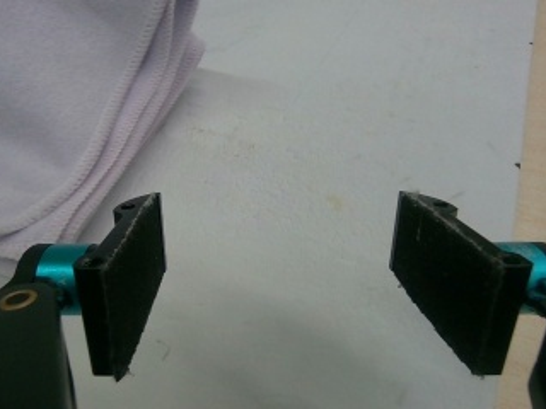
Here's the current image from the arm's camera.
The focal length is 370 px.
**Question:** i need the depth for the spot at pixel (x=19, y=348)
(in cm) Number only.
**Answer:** 4.9

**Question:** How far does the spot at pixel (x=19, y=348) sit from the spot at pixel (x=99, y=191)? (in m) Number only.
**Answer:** 0.140

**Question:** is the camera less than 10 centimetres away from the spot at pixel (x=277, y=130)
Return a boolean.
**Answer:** false

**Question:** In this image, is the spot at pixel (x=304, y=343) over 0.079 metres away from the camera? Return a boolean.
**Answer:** true

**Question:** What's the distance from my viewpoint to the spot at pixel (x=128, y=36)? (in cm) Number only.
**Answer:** 18.1

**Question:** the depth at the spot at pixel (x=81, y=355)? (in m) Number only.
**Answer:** 0.129

